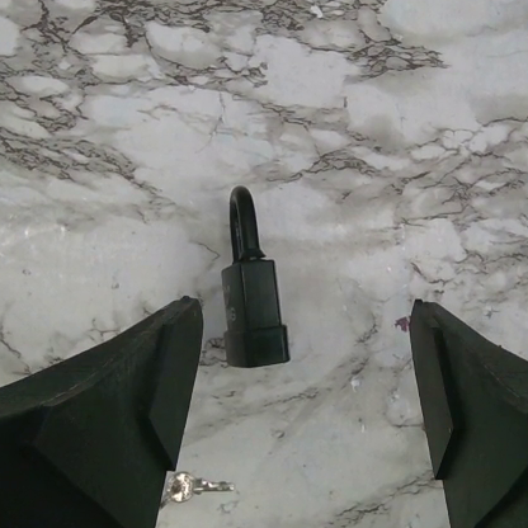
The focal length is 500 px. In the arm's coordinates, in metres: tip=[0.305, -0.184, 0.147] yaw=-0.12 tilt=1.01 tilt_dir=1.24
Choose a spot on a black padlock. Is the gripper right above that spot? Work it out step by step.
Black padlock: pixel (257, 343)
Spot straight below the gripper: (252, 310)
Error right in the picture ≈ 0.004 m
Error up in the picture ≈ -0.017 m
Picture right, in the arm's axes = (cos(yaw), sin(yaw)) = (cos(-0.12), sin(-0.12)) = (0.993, -0.120)
Picture up, in the arm's axes = (-sin(yaw), cos(yaw)) = (0.120, 0.993)
Move = error right × picture right + error up × picture up = 0.004 × (0.993, -0.120) + (-0.017) × (0.120, 0.993) = (0.002, -0.017) m
Target = tip + move = (0.305, -0.184) + (0.002, -0.017) = (0.307, -0.201) m
Length of the move = √(0.002² + (-0.017)²) = 0.017 m
Lined up (within 0.02 m)? 0.017 < 0.02, so yes
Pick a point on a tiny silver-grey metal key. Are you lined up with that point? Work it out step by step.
Tiny silver-grey metal key: pixel (180, 485)
Spot straight below the gripper: (252, 310)
Error right in the picture ≈ -0.027 m
Error up in the picture ≈ -0.093 m
Picture right, in the arm's axes = (cos(yaw), sin(yaw)) = (cos(-0.12), sin(-0.12)) = (0.993, -0.120)
Picture up, in the arm's axes = (-sin(yaw), cos(yaw)) = (0.120, 0.993)
Move = error right × picture right + error up × picture up = -0.027 × (0.993, -0.120) + (-0.093) × (0.120, 0.993) = (-0.038, -0.089) m
Target = tip + move = (0.305, -0.184) + (-0.038, -0.089) = (0.267, -0.273) m
Length of the move = √((-0.038)² + (-0.089)²) = 0.097 m
Lined up (within 0.02 m)? 0.097 ≥ 0.02, so no
